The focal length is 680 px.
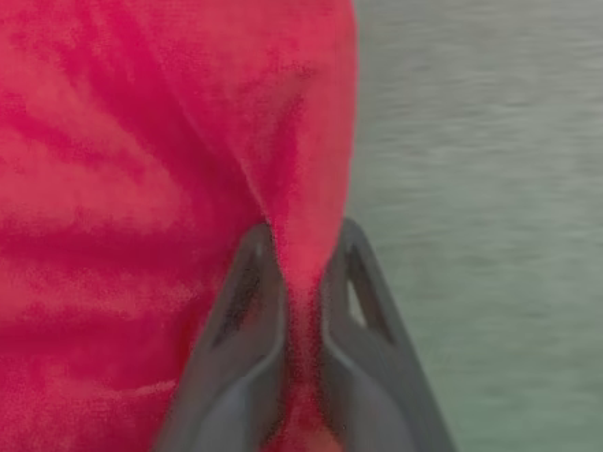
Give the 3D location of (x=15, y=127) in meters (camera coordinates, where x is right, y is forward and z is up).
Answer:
(-0.050, 0.116, 0.017)

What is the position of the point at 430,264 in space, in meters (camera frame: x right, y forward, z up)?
(0.024, 0.132, -0.007)

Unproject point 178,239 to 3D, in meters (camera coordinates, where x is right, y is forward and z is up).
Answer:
(-0.022, 0.120, -0.002)

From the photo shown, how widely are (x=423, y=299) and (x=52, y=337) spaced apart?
0.221 feet

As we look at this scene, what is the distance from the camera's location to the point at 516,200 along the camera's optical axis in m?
0.132

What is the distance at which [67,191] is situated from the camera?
119mm

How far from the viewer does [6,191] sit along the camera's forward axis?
118 millimetres

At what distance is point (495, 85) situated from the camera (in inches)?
5.25

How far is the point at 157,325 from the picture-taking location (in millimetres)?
118

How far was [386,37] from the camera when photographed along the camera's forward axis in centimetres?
13.4

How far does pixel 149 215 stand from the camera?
0.391ft

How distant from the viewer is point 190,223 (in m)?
0.120

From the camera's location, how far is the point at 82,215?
118mm
